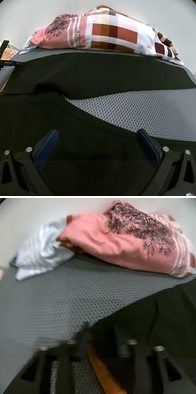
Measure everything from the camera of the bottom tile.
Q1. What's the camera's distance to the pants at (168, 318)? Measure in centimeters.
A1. About 14.1 cm from the camera.

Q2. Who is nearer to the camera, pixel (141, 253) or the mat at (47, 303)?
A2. Closer: the mat at (47, 303)

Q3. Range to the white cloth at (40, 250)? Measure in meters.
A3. I'd estimate 0.142 m.

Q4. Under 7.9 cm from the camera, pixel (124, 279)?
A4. no

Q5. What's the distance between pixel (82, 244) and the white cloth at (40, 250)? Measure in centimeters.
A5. About 8.5 cm apart.

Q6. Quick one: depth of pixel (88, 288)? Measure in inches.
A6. I'd say 6.5 in.

